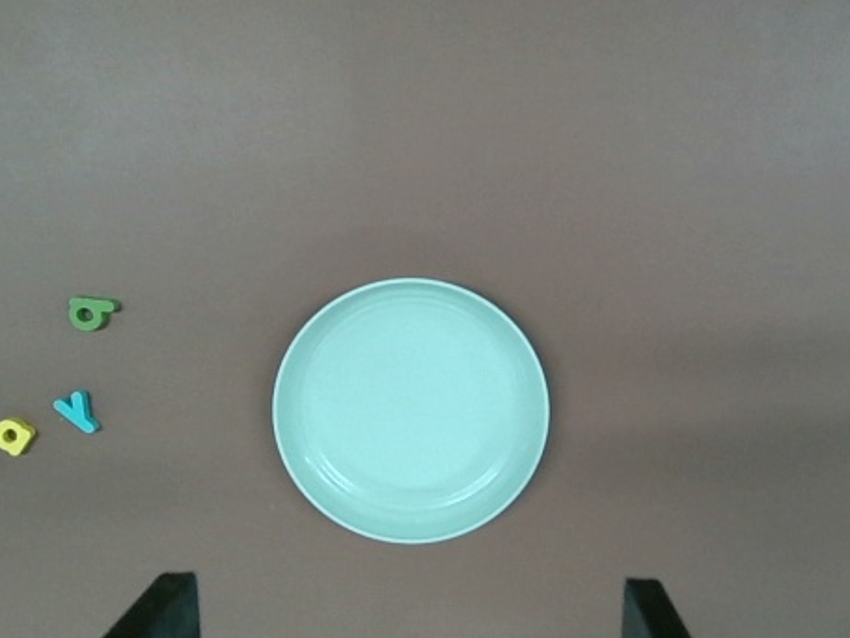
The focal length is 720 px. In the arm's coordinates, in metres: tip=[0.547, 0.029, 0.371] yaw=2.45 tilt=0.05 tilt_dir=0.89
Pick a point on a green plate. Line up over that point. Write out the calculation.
Green plate: at (412, 409)
Going straight down, the gripper lands at: (445, 331)
Offset right in the picture ≈ -0.025 m
Offset up in the picture ≈ -0.059 m
Picture right, in the arm's axes = (cos(yaw), sin(yaw)) = (cos(2.45), sin(2.45)) = (-0.770, 0.638)
Picture up, in the arm's axes = (-sin(yaw), cos(yaw)) = (-0.638, -0.770)
Move = offset right × picture right + offset up × picture up = -0.025 × (-0.770, 0.638) + (-0.059) × (-0.638, -0.770) = (0.057, 0.029) m
Target = tip + move = (0.547, 0.029) + (0.057, 0.029) = (0.604, 0.058) m
Distance to move = √(0.057² + 0.029²) = 0.064 m
Lined up before the move (within 0.02 m)? 0.064 ≥ 0.02, so no
